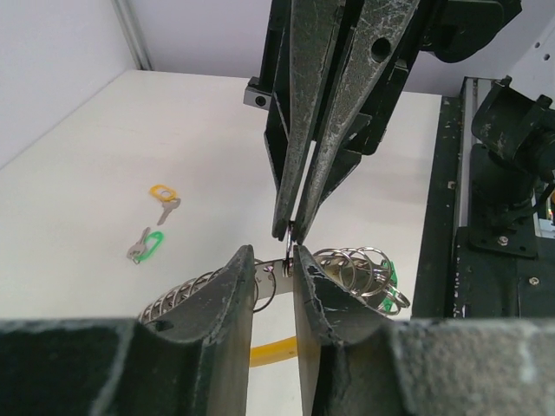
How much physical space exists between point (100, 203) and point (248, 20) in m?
0.470

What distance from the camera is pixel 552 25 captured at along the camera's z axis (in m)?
0.341

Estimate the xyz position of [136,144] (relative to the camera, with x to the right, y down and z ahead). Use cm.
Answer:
(-24.9, -11.3, 66.1)

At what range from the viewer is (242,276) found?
11.0 centimetres

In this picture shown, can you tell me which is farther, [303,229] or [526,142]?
[526,142]

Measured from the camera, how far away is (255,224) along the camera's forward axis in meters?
0.496

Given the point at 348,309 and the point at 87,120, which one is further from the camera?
the point at 87,120

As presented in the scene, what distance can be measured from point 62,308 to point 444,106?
658 mm

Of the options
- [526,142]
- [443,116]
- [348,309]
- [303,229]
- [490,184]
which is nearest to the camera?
[348,309]

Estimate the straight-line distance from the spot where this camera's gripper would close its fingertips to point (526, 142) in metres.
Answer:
0.351

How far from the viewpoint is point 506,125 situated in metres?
0.383

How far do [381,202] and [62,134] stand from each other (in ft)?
1.983

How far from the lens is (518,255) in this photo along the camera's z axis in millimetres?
410

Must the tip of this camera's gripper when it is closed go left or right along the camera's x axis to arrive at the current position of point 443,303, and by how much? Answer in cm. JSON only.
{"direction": "right", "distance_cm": 18.0}

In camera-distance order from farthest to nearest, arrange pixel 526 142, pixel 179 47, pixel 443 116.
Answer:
pixel 179 47, pixel 443 116, pixel 526 142

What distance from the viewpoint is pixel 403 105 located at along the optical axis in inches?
25.93

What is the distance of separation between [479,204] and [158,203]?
0.434m

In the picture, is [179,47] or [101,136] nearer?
[101,136]

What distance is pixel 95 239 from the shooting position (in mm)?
509

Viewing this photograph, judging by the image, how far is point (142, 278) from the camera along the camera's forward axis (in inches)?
17.91

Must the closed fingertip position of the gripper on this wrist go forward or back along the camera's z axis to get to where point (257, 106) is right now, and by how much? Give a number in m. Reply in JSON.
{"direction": "forward", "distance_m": 0.060}

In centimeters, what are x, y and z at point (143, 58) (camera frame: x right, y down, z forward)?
(-32.3, -36.1, 90.1)

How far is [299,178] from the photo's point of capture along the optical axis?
0.145 meters

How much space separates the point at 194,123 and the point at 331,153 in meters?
0.585

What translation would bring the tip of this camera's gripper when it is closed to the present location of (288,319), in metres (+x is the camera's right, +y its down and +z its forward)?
(0.013, 0.100, 0.247)

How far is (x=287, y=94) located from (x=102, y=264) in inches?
15.60

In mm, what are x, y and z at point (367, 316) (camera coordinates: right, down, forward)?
(19, 23, 79)
